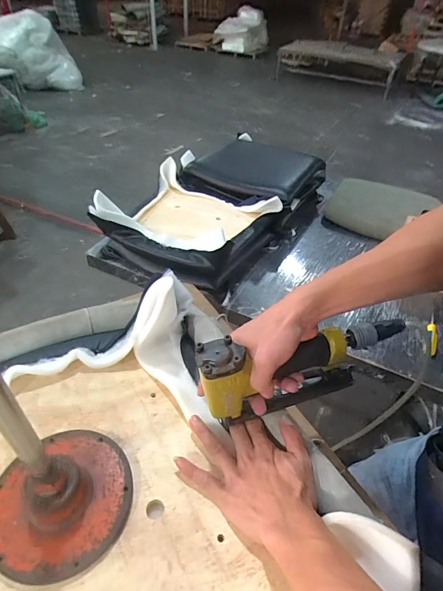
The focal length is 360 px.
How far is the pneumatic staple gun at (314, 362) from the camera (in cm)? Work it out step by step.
Opposite edges: (201, 384), (407, 326)
Physical size ≈ 25.8 cm
Apparent size = √((407 − 201)² + (384 − 326)²) = 214 px
Distance = focal length × physical size / apparent size = 360 × 25.8 / 214 = 43.4 cm
